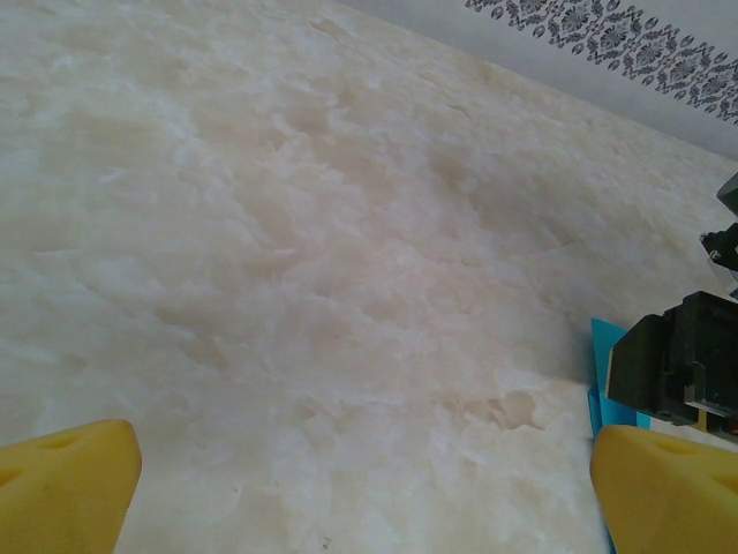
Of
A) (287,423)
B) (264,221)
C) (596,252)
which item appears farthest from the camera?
(596,252)

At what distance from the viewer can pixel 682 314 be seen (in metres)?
0.248

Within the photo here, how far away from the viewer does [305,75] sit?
407 millimetres

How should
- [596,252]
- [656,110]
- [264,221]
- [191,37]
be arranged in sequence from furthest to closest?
[656,110] > [596,252] > [191,37] > [264,221]

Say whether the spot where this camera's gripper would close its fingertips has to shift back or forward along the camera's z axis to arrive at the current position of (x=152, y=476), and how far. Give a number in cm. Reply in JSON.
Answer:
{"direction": "forward", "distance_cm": 12.3}

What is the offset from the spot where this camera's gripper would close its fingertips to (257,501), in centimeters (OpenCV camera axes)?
(-5.3, 7.7, 13.4)

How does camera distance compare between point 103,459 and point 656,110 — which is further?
point 656,110

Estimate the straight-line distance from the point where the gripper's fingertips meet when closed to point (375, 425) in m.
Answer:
0.184

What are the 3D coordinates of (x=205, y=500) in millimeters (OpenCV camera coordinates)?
(-76, 107, 220)

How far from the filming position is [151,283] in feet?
0.862

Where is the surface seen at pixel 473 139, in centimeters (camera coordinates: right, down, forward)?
(11.2, -14.2, 45.4)

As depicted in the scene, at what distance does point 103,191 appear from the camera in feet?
0.919

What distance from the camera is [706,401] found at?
8.59 inches

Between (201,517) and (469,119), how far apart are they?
16.64 inches

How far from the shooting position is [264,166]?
0.337m

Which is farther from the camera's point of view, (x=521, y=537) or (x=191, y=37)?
(x=191, y=37)

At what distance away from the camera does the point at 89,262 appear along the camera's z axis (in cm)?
25.6

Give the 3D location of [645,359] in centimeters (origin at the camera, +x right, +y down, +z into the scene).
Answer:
(16.5, 4.6, 26.2)

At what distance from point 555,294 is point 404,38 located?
12.85 inches

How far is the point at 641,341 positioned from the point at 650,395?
0.032 m

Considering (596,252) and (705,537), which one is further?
(596,252)

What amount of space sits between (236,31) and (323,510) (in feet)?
1.285

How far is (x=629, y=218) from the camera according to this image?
0.489 metres

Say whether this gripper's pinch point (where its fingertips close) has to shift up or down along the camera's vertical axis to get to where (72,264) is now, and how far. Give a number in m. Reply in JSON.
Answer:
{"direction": "up", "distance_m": 0.043}

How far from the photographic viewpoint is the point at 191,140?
0.324 meters

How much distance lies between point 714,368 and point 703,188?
48.9 cm

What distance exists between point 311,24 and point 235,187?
0.235 m
